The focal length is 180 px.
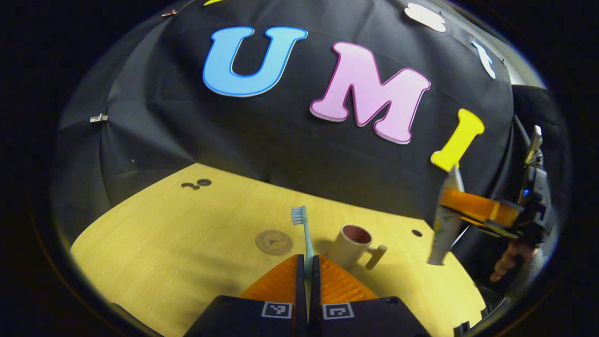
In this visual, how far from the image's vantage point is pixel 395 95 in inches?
17.72

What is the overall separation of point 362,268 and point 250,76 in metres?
0.684

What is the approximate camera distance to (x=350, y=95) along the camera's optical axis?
469 millimetres

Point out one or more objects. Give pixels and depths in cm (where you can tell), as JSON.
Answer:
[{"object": "cup", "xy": [350, 246], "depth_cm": 31.2}, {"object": "toothbrush", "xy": [308, 250]}, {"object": "coaster", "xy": [274, 241], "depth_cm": 39.0}, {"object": "desktop", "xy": [169, 242], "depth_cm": 27.6}, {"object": "toothpaste", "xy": [444, 220]}]

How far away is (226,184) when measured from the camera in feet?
1.967

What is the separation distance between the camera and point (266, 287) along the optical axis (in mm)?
80

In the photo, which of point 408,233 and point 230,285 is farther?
point 408,233

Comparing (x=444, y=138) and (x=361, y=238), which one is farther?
(x=444, y=138)

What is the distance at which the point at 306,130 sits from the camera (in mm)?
544

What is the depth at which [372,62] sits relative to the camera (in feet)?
1.344

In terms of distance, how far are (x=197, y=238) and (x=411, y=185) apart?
745 mm

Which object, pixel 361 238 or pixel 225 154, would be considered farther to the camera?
pixel 225 154

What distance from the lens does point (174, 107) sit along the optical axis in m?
0.508

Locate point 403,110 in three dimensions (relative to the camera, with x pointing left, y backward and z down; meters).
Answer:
(-0.332, -0.468, -0.222)

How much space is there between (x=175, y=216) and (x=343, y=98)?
609 millimetres

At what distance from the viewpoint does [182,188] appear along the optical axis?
49.0cm

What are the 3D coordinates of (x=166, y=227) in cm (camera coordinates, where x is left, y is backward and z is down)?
(33.2, -31.1, 15.5)

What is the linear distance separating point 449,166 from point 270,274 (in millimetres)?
774
